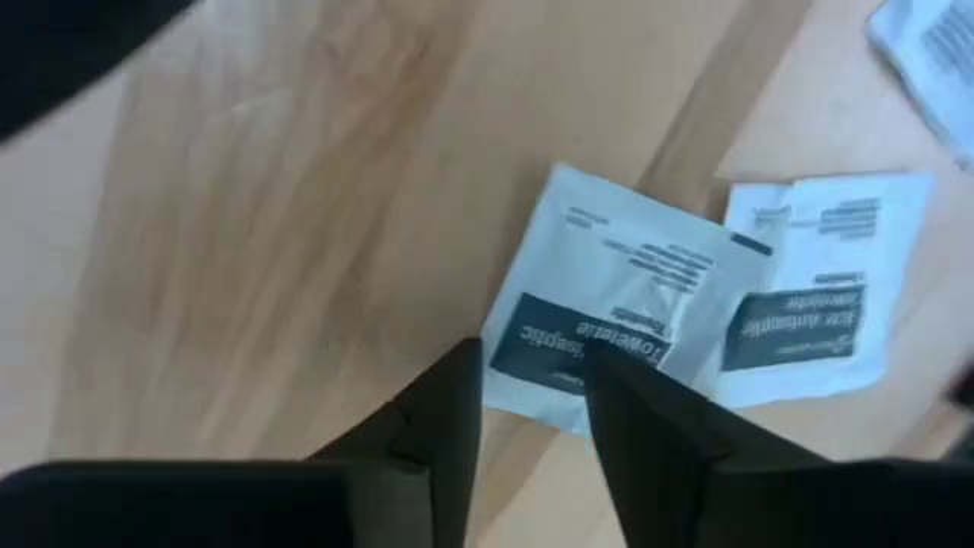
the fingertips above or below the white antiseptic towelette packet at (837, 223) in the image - below
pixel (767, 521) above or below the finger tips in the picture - below
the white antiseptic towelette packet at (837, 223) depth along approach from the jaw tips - 0.025 m
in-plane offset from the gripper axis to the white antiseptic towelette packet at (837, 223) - 0.078 m to the right, 0.026 m up
